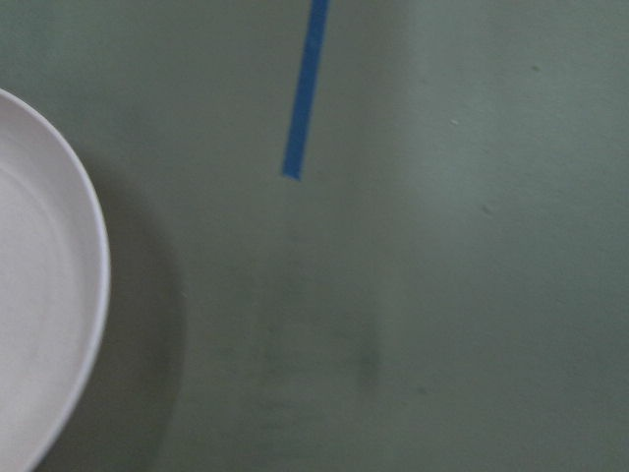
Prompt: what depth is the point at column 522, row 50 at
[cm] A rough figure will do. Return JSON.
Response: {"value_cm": 24}

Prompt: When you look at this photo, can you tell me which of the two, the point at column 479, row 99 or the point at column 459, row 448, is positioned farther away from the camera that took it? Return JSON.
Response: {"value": "point at column 479, row 99"}

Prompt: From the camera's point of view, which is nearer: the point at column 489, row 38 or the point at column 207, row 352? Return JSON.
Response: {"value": "point at column 207, row 352"}

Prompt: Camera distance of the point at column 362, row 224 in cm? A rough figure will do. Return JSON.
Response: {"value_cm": 22}

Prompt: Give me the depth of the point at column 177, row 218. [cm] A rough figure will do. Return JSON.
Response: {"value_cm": 23}

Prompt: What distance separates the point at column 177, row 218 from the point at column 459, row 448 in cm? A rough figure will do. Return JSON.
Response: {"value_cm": 17}

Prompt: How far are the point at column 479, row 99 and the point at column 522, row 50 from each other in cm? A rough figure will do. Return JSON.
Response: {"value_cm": 4}

